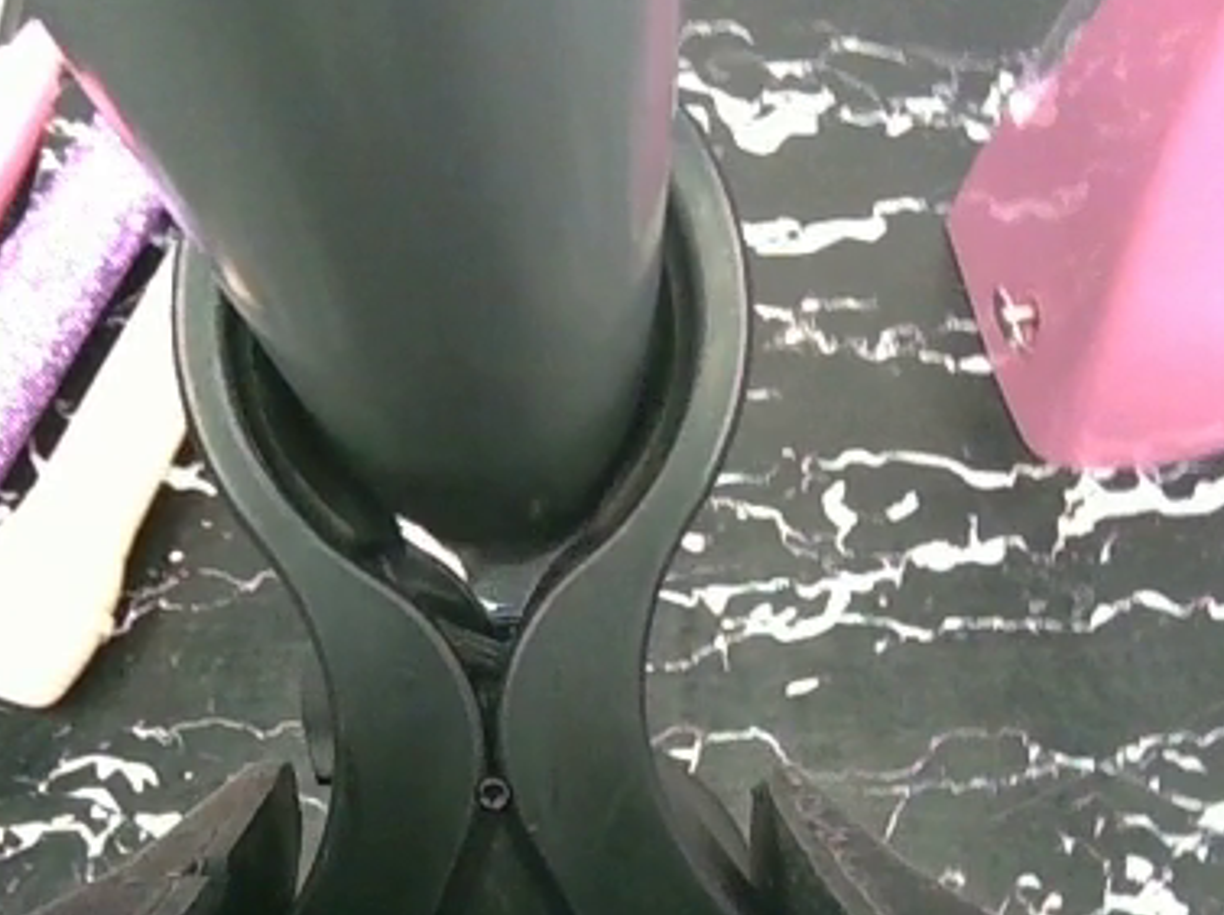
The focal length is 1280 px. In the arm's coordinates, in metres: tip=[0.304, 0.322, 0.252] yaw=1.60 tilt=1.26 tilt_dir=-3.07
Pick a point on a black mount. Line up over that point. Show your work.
Black mount: at (517, 877)
Where the gripper would land: (524, 798)
Gap right in the image ≈ 0.004 m
Gap up in the image ≈ -0.015 m
Image right, in the arm's axes = (cos(yaw), sin(yaw)) = (cos(1.60), sin(1.60)) = (-0.029, 1.000)
Image up, in the arm's axes = (-sin(yaw), cos(yaw)) = (-1.000, -0.029)
Move = gap right · image right + gap up · image up = 0.004 · (-0.029, 1.000) + (-0.015) · (-1.000, -0.029) = (0.015, 0.004) m
New position = tip + move = (0.304, 0.322) + (0.015, 0.004) = (0.319, 0.326) m
Distance to move = √(0.015² + 0.004²) = 0.016 m
Lined up before moving (within 0.02 m)? 0.016 < 0.02, so yes
